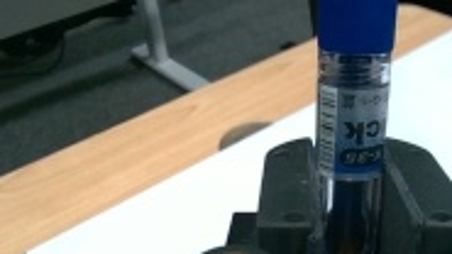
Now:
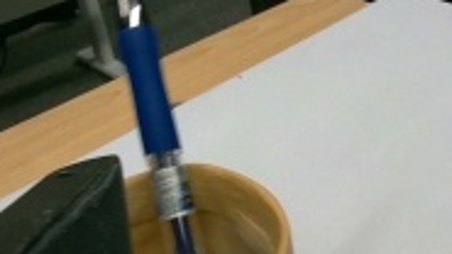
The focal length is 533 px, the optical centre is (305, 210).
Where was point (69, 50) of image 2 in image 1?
[124, 46]
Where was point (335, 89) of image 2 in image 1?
[434, 119]
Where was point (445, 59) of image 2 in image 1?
out of view
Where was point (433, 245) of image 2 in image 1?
out of view
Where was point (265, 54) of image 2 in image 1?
hidden
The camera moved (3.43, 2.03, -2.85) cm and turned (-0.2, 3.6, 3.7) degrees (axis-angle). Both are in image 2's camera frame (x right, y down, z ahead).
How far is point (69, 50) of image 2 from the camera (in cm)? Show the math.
Same point in image 1: (124, 46)
Lens distortion: small
With the camera's turn undone = (124, 46) rotated by (0.2, -3.6, -3.7) degrees = (75, 53)
Parallax in x = 75 − 69 = 6 px, too small to triangulate
Estimated depth ≈ 186.9 cm
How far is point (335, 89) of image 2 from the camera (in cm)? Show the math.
Same point in image 1: (434, 119)
Lens distortion: small
With the camera's turn undone = (434, 119) rotated by (0.2, -3.6, -3.7) degrees = (393, 111)
Parallax in x = 393 − 335 = 58 px
Pixels from centre = 393 − 305 = 88 px
Depth = (focal length × move right − pixels from centre × move ahead) ÷ parallax = (533 × 3.43 − 88 × (-2.85)) ÷ 58 = (1828.19 − (-250.8)) ÷ 58 = 2078.99 ÷ 58 = 35.8 cm
